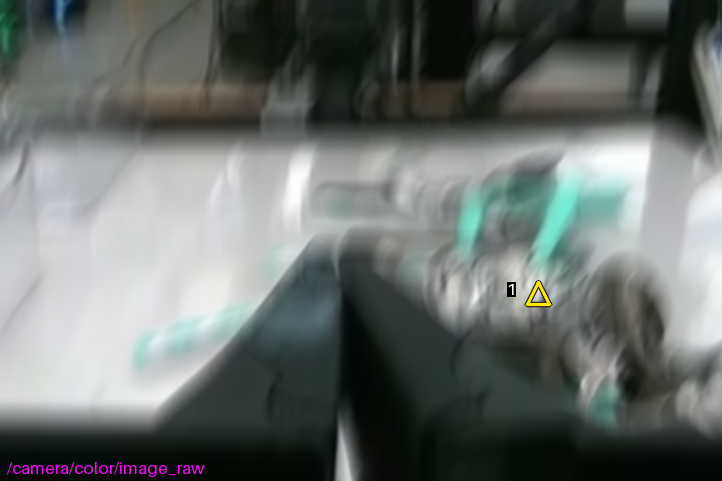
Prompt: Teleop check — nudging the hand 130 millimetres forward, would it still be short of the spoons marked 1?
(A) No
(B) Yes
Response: B

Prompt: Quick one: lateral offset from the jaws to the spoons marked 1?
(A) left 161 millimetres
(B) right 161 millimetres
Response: B

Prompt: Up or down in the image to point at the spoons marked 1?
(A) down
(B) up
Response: A

